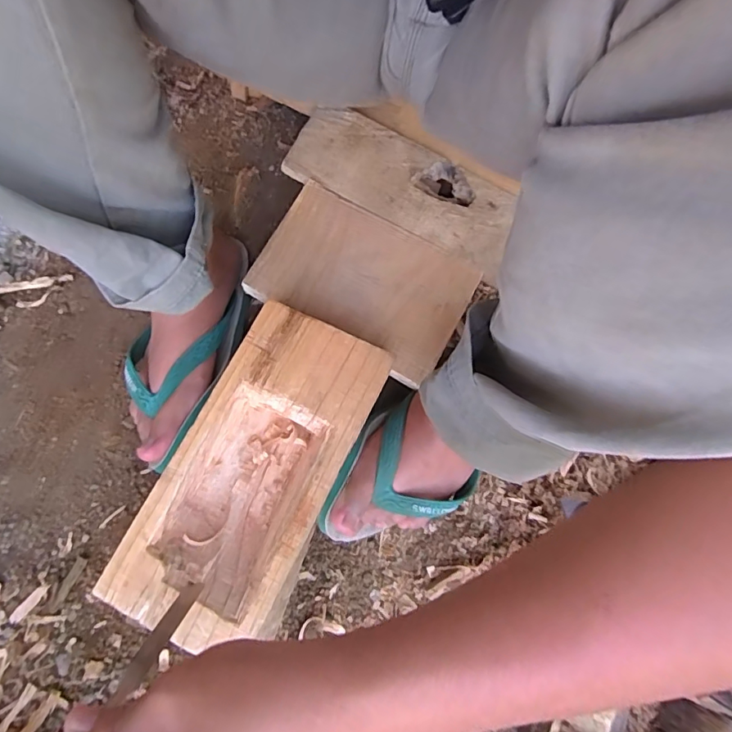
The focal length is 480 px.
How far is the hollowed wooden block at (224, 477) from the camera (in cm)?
37.9
